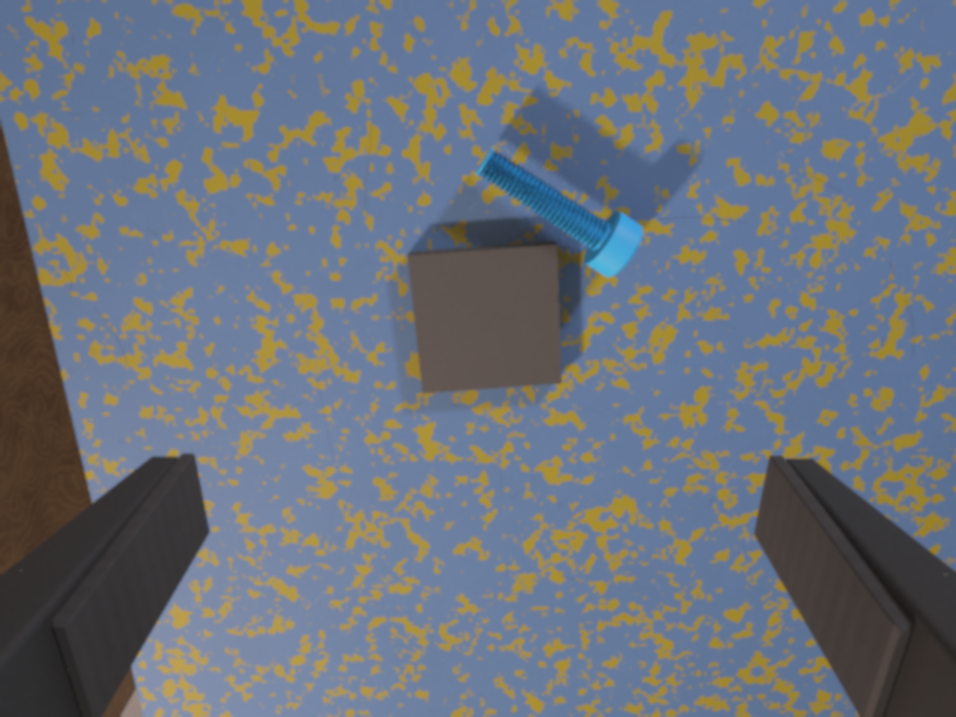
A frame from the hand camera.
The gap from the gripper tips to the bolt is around 16.5 cm.
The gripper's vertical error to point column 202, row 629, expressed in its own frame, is 19.4 cm down.
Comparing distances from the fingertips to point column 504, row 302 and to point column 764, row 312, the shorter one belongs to point column 504, row 302.
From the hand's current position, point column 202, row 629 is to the left.
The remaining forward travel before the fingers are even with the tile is 16.8 cm.
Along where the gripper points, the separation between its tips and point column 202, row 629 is 16.5 cm.
